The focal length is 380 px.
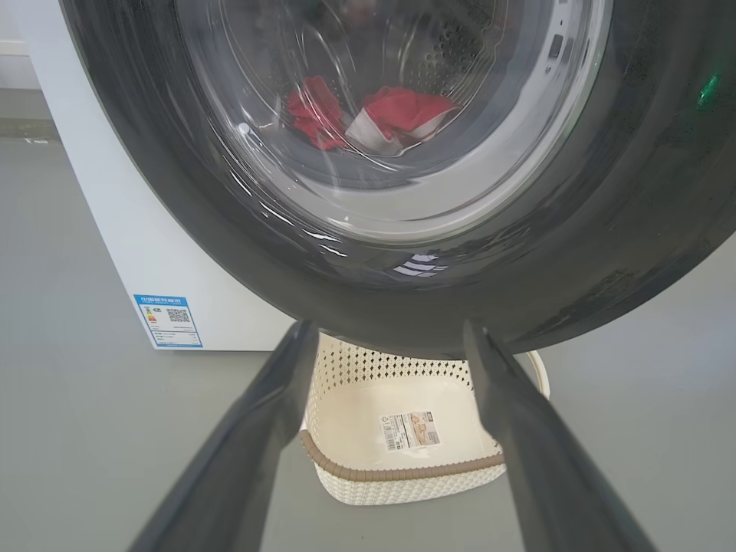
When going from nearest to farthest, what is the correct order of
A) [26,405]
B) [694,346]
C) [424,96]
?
[424,96], [26,405], [694,346]

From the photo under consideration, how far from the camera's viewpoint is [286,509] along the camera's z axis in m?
0.454

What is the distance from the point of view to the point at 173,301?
517 mm

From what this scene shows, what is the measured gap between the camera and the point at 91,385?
55.5 centimetres

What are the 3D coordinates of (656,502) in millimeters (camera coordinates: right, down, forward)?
(378, 299, 466)

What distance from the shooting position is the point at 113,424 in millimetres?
517

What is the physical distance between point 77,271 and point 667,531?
1012 millimetres

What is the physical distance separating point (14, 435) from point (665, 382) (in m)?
0.970

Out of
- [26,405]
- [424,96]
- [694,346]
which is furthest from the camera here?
[694,346]

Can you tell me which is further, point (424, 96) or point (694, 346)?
point (694, 346)

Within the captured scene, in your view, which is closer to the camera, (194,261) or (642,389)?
(194,261)

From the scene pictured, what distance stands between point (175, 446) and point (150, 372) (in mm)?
133

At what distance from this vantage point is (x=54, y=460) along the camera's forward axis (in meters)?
0.478

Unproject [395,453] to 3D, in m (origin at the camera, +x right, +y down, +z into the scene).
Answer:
(0.036, 0.234, 0.500)

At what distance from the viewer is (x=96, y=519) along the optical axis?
0.434 metres

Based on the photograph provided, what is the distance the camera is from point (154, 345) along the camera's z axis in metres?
0.583

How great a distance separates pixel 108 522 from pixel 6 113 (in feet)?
3.579

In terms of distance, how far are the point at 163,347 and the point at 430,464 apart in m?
0.426

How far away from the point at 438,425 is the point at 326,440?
157 millimetres

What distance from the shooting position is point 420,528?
441mm

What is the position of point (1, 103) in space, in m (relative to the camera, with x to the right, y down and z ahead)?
(-0.984, -0.462, 0.995)

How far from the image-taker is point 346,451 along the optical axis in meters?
0.501

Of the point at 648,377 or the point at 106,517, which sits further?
the point at 648,377
